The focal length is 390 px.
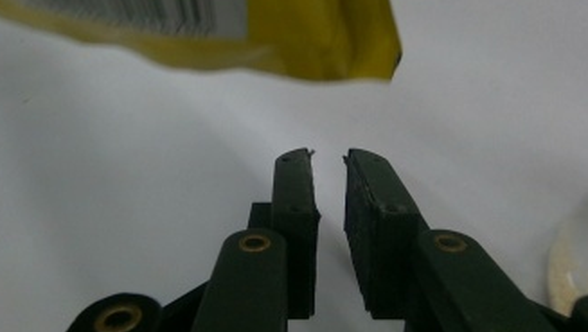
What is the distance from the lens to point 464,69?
15.8cm

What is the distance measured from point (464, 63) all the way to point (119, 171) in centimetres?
14.8

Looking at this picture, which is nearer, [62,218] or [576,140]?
[576,140]

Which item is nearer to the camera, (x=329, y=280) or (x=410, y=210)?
(x=410, y=210)

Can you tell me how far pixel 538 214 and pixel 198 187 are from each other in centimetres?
11.4

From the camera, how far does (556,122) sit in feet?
0.443

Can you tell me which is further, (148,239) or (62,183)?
(62,183)

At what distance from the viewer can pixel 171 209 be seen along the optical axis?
144 mm

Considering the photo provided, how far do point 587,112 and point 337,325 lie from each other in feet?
0.374

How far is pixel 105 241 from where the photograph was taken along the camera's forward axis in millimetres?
141

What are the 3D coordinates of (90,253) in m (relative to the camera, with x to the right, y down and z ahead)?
(-0.072, 0.031, 0.139)

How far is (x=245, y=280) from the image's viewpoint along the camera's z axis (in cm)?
6.0

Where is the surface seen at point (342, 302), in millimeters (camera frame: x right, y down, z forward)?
(14, 40, 113)

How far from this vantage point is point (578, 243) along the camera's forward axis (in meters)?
0.110

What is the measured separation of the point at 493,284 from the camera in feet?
0.199

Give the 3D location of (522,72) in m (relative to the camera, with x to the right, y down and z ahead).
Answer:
(0.090, -0.037, 0.151)

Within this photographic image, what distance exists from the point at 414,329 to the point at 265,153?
9.1 cm

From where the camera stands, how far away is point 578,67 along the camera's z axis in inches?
5.82

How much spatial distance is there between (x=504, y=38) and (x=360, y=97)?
6.8 centimetres

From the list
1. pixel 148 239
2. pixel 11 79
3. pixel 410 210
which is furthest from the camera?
pixel 11 79

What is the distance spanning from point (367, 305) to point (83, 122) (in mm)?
159

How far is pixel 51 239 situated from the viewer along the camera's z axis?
0.146m

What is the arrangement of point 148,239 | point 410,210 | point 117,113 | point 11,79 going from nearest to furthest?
point 410,210
point 148,239
point 117,113
point 11,79
